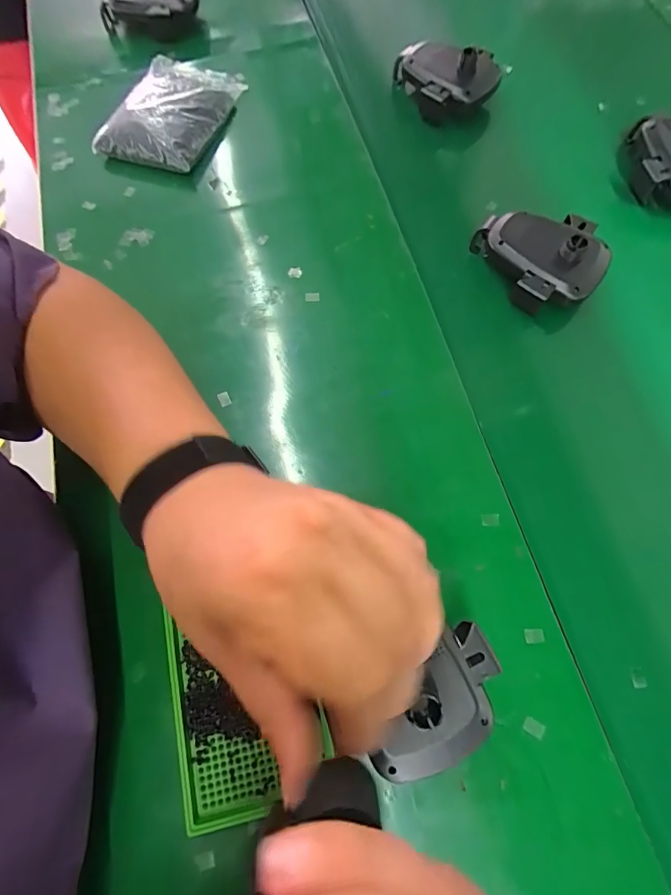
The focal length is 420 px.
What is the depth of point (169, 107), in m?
0.427
